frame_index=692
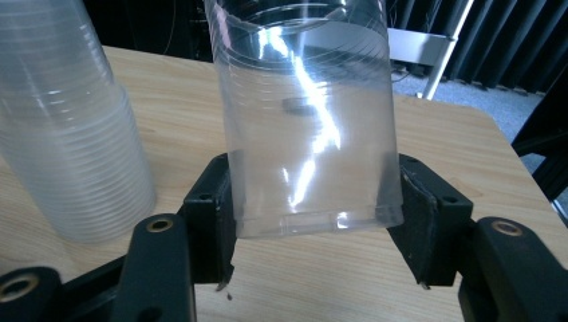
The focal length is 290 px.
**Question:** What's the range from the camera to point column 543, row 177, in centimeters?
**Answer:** It's 108.3 cm away.

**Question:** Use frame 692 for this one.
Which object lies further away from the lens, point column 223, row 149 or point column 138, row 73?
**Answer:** Looks like point column 138, row 73.

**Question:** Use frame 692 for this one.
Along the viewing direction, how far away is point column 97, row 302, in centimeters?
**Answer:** I'd estimate 6.0 cm.

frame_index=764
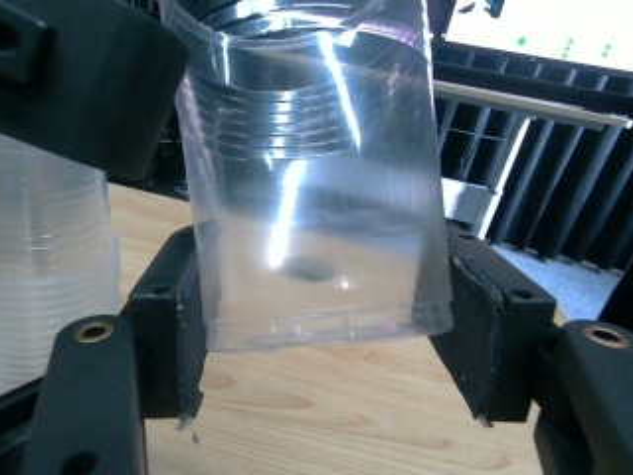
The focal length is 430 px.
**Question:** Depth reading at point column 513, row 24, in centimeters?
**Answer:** Approximately 150.4 cm.

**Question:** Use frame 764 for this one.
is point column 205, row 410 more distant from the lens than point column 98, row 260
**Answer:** Yes

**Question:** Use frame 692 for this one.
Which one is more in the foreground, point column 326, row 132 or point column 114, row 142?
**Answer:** Point column 326, row 132.

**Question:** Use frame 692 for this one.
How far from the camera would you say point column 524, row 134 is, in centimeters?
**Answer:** About 111.8 cm.

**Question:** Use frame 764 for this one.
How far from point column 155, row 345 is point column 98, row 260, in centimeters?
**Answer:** 13.7 cm or so.

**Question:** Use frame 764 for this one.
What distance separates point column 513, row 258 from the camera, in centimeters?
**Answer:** Depth: 212.1 cm.

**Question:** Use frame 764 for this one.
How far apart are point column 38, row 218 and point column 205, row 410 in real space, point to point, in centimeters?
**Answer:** Roughly 14.1 cm in a straight line.

